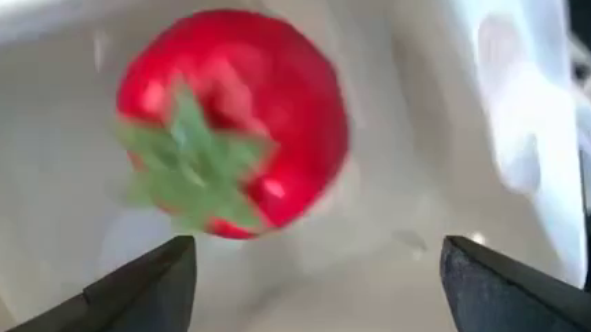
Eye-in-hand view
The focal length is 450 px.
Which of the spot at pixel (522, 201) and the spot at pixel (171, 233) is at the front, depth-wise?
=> spot at pixel (522, 201)
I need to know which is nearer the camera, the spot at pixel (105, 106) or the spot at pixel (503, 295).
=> spot at pixel (503, 295)
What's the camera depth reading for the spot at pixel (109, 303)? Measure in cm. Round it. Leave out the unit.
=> 7
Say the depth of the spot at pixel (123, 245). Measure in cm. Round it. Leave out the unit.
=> 18
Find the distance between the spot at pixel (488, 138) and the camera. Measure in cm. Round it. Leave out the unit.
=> 16
